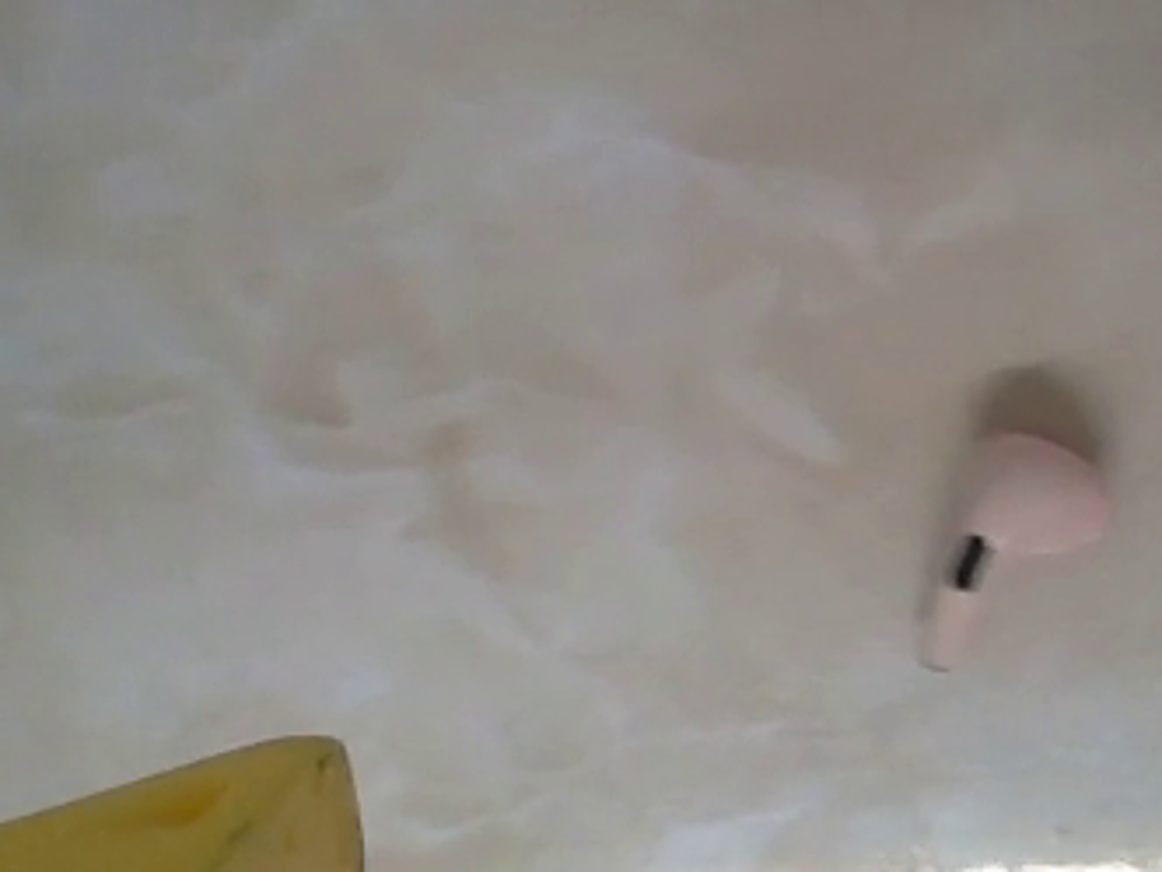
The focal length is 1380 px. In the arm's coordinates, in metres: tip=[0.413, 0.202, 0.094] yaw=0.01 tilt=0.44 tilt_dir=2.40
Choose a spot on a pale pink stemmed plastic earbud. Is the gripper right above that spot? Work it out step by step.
Pale pink stemmed plastic earbud: at (1041, 499)
Spot straight below the gripper: (956, 500)
Offset right in the image ≈ 0.009 m
Offset up in the image ≈ 0.001 m
Image right, in the arm's axes = (cos(yaw), sin(yaw)) = (cos(0.01), sin(0.01)) = (1.000, 0.010)
Image up, in the arm's axes = (-sin(yaw), cos(yaw)) = (-0.010, 1.000)
Move = offset right × image right + offset up × image up = 0.009 × (1.000, 0.010) + 0.001 × (-0.010, 1.000) = (0.009, 0.001) m
Target = tip + move = (0.413, 0.202) + (0.009, 0.001) = (0.422, 0.203) m
Distance to move = √(0.009² + 0.001²) = 0.009 m
Lined up (within 0.02 m)? 0.009 < 0.02, so yes
